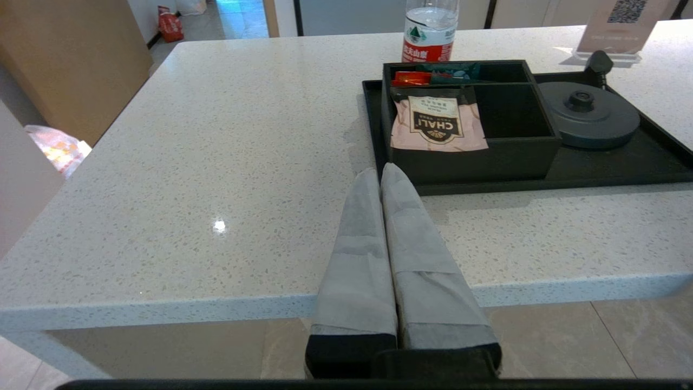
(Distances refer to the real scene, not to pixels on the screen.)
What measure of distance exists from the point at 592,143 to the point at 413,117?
236 millimetres

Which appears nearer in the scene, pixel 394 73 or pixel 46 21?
pixel 394 73

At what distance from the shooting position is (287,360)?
106.3 cm

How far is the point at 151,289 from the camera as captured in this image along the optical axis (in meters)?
0.301

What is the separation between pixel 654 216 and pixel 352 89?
1.302 feet

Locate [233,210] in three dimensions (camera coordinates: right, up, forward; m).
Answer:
(-0.120, -0.014, 0.363)

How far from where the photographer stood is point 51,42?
1465 mm

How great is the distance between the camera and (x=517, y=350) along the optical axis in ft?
3.501

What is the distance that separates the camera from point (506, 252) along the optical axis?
0.321 m

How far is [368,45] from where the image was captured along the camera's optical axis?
663 mm

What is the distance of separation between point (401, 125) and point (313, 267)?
154mm

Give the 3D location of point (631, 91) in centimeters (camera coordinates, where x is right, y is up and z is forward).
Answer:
(42.0, 15.7, 52.9)

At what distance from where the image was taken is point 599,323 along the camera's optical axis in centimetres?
110.8

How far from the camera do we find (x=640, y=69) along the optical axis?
57.8cm

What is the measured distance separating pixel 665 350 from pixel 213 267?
134.5 cm

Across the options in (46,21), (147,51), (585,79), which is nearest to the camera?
(585,79)

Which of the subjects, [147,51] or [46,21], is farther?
[147,51]
